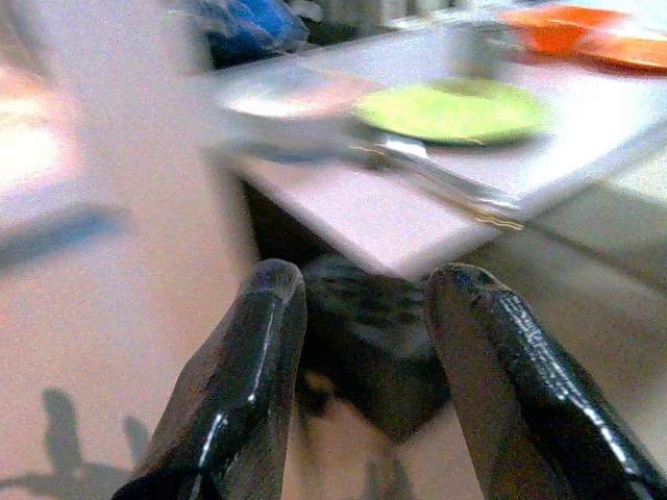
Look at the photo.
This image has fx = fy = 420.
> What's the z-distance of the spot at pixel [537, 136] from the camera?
482 millimetres.
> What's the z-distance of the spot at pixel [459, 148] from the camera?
465 millimetres.
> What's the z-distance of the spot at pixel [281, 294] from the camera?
79 millimetres.
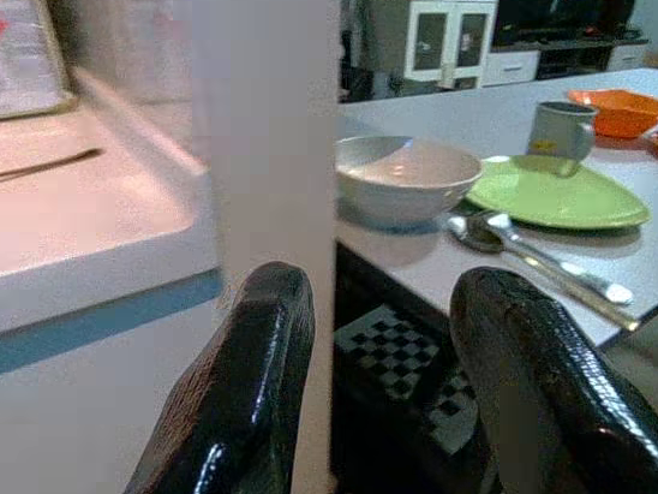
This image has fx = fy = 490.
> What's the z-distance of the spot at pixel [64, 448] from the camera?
336 millimetres.
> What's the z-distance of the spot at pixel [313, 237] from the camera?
366 millimetres.
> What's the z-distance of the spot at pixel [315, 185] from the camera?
343 millimetres.
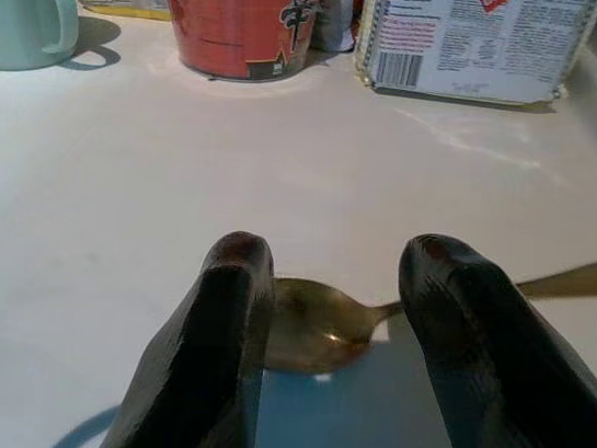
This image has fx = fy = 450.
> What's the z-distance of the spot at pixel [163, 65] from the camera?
330 millimetres.
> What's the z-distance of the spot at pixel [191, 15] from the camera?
298 millimetres.
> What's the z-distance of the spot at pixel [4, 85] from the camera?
285 millimetres.
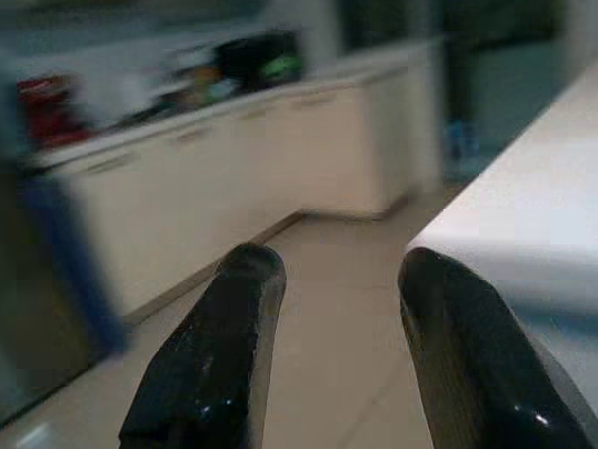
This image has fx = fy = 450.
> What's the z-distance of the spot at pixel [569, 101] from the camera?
667 millimetres.
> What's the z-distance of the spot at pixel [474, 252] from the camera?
315 millimetres.
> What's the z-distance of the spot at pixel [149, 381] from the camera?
63 millimetres.
